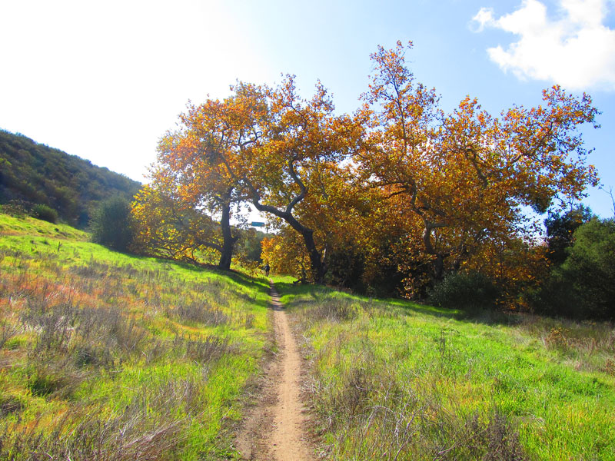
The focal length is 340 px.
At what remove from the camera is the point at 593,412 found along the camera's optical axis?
13.3 feet

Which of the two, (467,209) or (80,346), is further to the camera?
(467,209)

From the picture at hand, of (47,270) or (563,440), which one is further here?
(47,270)

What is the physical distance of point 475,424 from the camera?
371 centimetres

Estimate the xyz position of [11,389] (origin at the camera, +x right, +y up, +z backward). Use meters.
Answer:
(-3.33, -1.79, -3.82)

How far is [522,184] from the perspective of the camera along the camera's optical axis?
62.5 ft

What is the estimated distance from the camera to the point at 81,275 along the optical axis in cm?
1211

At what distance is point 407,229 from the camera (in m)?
24.6

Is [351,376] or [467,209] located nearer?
[351,376]

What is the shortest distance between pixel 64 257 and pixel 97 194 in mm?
47827

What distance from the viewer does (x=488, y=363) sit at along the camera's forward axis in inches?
250

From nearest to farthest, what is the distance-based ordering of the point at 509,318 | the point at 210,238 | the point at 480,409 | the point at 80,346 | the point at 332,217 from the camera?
the point at 480,409 < the point at 80,346 < the point at 509,318 < the point at 332,217 < the point at 210,238

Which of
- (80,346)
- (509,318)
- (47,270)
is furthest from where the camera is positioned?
(509,318)

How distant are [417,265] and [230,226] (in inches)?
653

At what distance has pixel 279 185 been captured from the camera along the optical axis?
985 inches

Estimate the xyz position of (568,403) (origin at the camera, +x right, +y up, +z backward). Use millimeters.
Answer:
(3456, -2296, -4492)

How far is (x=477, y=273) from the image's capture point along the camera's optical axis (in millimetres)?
18906

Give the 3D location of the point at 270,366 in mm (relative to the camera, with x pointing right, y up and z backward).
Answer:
(-847, -3083, -7707)

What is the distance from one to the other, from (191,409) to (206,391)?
65 centimetres

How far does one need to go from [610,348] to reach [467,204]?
11815 mm

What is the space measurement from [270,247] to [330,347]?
98.1 ft

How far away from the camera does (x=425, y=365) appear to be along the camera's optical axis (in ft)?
19.8

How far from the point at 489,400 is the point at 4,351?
6.60m
